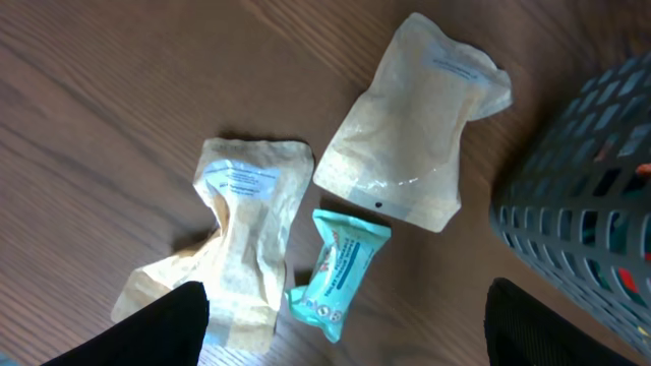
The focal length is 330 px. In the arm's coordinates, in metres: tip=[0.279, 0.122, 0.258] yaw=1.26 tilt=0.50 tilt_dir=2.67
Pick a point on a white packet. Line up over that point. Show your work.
White packet: pixel (388, 168)
Where the gripper would land: (305, 222)
Error right in the image ≈ 0.083 m
Error up in the image ≈ 0.058 m
Image right, in the arm's axes = (cos(yaw), sin(yaw)) = (cos(1.26), sin(1.26)) = (0.306, 0.952)
Image up, in the arm's axes = (-sin(yaw), cos(yaw)) = (-0.952, 0.306)
Move = error right × image right + error up × image up = 0.083 × (0.306, 0.952) + 0.058 × (-0.952, 0.306) = (-0.030, 0.097) m
Goal = tip + move = (0.279, 0.122) + (-0.030, 0.097) = (0.249, 0.219) m
Length of the move = √((-0.030)² + 0.097²) = 0.102 m
Lined up before moving (within 0.02 m)? 0.102 ≥ 0.02, so no
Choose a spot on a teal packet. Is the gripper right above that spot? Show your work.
Teal packet: pixel (319, 300)
Where the gripper would land: (305, 222)
Error right in the image ≈ 0.014 m
Error up in the image ≈ -0.073 m
Image right, in the arm's axes = (cos(yaw), sin(yaw)) = (cos(1.26), sin(1.26)) = (0.306, 0.952)
Image up, in the arm's axes = (-sin(yaw), cos(yaw)) = (-0.952, 0.306)
Move = error right × image right + error up × image up = 0.014 × (0.306, 0.952) + (-0.073) × (-0.952, 0.306) = (0.074, -0.009) m
Goal = tip + move = (0.279, 0.122) + (0.074, -0.009) = (0.353, 0.113) m
Length of the move = √(0.074² + (-0.009)²) = 0.075 m
Lined up (within 0.02 m)? 0.075 ≥ 0.02, so no
